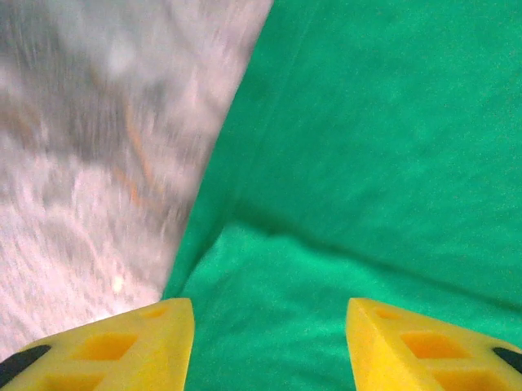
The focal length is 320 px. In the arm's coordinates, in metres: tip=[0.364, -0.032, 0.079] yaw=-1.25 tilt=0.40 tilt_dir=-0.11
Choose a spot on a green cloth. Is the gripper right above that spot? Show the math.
Green cloth: at (363, 177)
Where the gripper would land: (247, 257)
Offset right in the picture ≈ 0.058 m
Offset up in the picture ≈ 0.039 m
Picture right, in the arm's axes = (cos(yaw), sin(yaw)) = (cos(-1.25), sin(-1.25)) = (0.315, -0.949)
Picture up, in the arm's axes = (-sin(yaw), cos(yaw)) = (0.949, 0.315)
Move = offset right × picture right + offset up × picture up = 0.058 × (0.315, -0.949) + 0.039 × (0.949, 0.315) = (0.055, -0.043) m
New position = tip + move = (0.364, -0.032) + (0.055, -0.043) = (0.419, -0.075) m
Length of the move = √(0.055² + (-0.043)²) = 0.070 m
Lined up (within 0.02 m)? 0.070 ≥ 0.02, so no
